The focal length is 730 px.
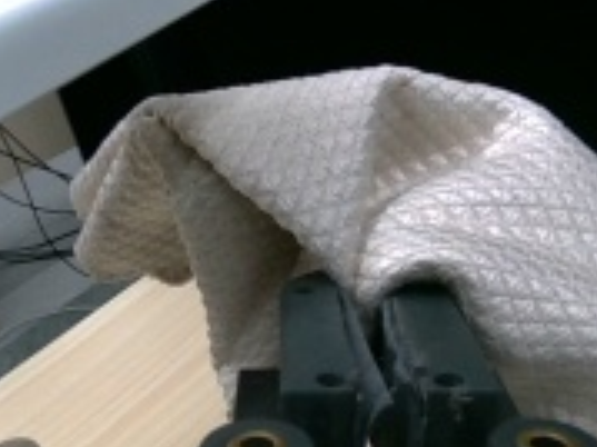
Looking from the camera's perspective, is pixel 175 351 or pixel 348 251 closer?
pixel 348 251

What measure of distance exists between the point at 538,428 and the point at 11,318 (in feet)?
6.29

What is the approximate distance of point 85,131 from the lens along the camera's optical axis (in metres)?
1.61

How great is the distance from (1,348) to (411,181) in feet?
5.83

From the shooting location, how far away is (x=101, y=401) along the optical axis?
49.2 cm

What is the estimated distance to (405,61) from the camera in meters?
1.17

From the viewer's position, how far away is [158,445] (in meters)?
0.45

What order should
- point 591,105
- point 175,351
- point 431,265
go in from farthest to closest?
point 591,105 → point 175,351 → point 431,265

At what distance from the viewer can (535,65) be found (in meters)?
1.06

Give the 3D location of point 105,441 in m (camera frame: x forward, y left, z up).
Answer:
(0.457, 0.125, -0.141)

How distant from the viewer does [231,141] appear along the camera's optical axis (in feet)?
0.36

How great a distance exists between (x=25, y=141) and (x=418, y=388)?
1745 millimetres

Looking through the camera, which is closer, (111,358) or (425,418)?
(425,418)

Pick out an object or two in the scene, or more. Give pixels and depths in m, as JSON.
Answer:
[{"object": "cloth", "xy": [525, 231], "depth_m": 0.109}]

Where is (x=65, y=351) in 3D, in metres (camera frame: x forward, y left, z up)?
(0.551, 0.180, -0.099)

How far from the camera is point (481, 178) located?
0.12m

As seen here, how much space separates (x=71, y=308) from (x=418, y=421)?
183.5 cm

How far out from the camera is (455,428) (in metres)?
0.07
